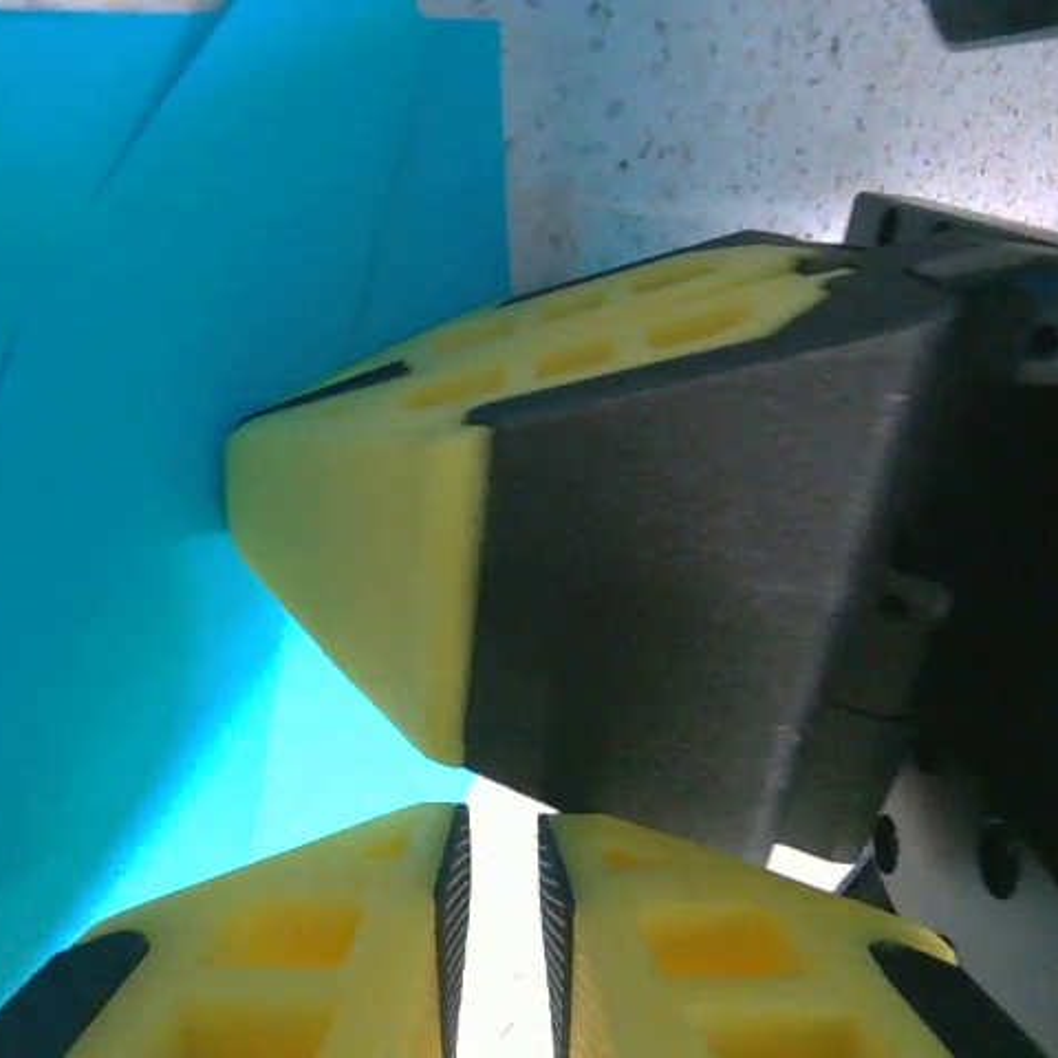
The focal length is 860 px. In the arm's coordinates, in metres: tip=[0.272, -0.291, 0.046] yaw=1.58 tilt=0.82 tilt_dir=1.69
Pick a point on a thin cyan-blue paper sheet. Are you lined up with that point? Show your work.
Thin cyan-blue paper sheet: pixel (95, 726)
Where the gripper would land if it went straight down: (310, 706)
Error right in the image ≈ -0.028 m
Error up in the image ≈ 0.010 m (measured in the arm's xy plane; from this camera angle, the point appears below the landing spot)
Image right, in the arm's axes = (cos(yaw), sin(yaw)) = (cos(1.58), sin(1.58)) = (-0.009, 1.000)
Image up, in the arm's axes = (-sin(yaw), cos(yaw)) = (-1.000, -0.009)
Move = error right × image right + error up × image up = -0.028 × (-0.009, 1.000) + 0.010 × (-1.000, -0.009) = (-0.010, -0.028) m
Goal = tip + move = (0.272, -0.291) + (-0.010, -0.028) = (0.262, -0.319) m
Distance to move = √((-0.010)² + (-0.028)²) = 0.030 m
Lined up (within 0.02 m)? 0.030 ≥ 0.02, so no
